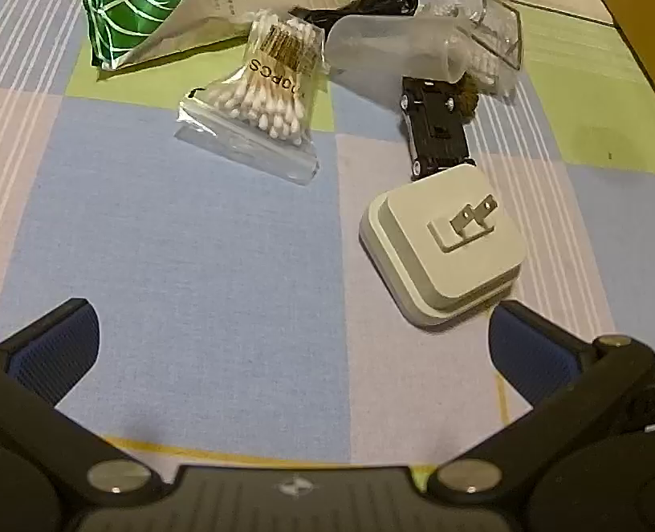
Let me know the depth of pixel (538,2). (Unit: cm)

Around 44.7 centimetres

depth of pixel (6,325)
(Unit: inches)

Around 8.8 inches

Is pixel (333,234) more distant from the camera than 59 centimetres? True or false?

False

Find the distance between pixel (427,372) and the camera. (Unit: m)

Around 0.260 metres

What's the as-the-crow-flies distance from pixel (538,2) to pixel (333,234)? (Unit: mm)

Around 313 millimetres

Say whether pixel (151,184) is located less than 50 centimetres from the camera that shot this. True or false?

True

